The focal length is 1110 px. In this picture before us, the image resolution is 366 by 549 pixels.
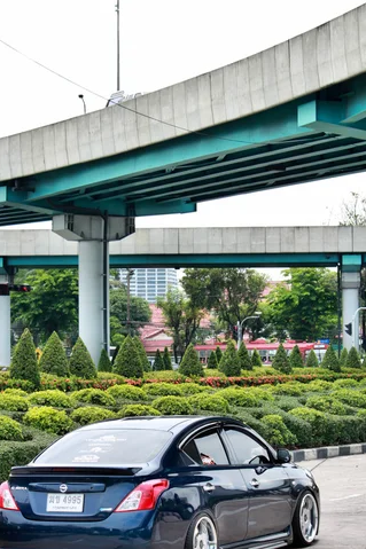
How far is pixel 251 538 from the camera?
29.6ft

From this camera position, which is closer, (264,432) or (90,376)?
(264,432)

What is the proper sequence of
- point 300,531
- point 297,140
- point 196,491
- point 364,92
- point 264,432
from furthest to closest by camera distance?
point 297,140
point 364,92
point 264,432
point 300,531
point 196,491

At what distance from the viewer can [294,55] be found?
27.5 metres

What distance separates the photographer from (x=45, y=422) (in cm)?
1795

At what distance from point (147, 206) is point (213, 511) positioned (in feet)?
132

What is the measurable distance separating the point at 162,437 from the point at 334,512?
15.2 ft

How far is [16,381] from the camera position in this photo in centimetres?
2690

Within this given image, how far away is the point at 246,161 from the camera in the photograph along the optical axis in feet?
115

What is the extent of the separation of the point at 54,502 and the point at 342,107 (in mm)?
20778

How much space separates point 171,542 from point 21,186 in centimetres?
3604

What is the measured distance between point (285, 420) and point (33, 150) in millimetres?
22024

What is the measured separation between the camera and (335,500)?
13.9 m

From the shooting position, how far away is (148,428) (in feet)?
28.8

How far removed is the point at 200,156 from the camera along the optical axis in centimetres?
3337

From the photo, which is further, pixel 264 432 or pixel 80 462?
pixel 264 432

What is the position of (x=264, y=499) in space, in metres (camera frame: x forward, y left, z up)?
(9.22, -0.68, -1.87)

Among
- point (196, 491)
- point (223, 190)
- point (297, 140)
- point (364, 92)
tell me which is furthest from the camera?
point (223, 190)

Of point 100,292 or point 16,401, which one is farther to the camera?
point 100,292

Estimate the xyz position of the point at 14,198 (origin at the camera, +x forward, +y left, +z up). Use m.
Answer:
(43.30, 6.57, 2.95)

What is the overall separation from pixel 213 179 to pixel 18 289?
30.4 meters

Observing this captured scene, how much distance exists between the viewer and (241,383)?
33539 millimetres

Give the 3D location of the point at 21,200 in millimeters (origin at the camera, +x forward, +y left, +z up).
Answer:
(43614, 6351, 2928)
